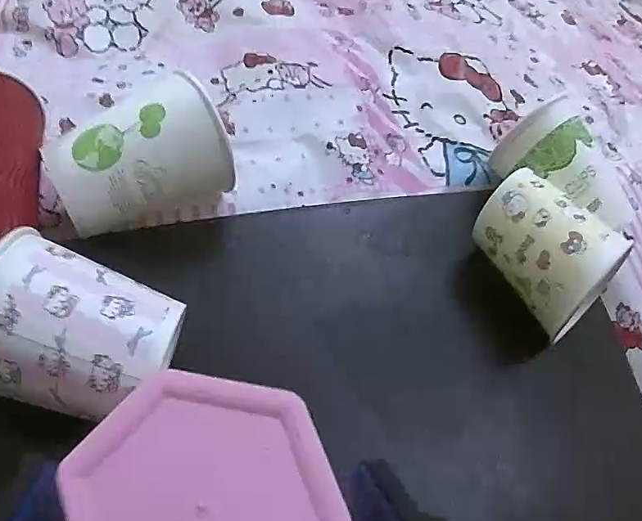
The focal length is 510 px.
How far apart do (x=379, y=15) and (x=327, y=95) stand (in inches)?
5.03

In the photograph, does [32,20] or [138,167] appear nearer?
[138,167]

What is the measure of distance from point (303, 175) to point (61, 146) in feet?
0.454

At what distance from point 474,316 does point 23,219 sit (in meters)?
0.223

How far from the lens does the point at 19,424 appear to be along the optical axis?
0.584 feet

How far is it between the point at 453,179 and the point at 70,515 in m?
0.295

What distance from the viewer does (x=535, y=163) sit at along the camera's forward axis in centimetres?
27.3

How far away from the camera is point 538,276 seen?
0.233 meters

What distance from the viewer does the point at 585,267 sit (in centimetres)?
21.5

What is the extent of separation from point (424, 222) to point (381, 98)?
0.356 ft

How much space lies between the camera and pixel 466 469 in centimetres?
21.3

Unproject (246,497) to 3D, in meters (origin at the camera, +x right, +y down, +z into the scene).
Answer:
(-0.011, 0.040, 0.078)

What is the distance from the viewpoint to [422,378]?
23.4cm

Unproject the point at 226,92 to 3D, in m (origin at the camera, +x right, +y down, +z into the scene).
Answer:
(-0.059, -0.115, 0.324)

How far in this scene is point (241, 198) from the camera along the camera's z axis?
0.278m

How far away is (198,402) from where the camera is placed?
0.086 meters

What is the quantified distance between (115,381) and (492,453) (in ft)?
0.568

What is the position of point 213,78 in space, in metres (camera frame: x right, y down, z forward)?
(-0.069, -0.128, 0.332)

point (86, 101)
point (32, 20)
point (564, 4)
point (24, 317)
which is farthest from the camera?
point (564, 4)

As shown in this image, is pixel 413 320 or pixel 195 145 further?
pixel 413 320

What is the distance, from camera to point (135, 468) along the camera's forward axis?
7.7 cm

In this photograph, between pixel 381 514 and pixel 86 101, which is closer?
pixel 381 514

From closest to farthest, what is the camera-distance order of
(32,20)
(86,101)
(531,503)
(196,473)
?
1. (196,473)
2. (531,503)
3. (86,101)
4. (32,20)
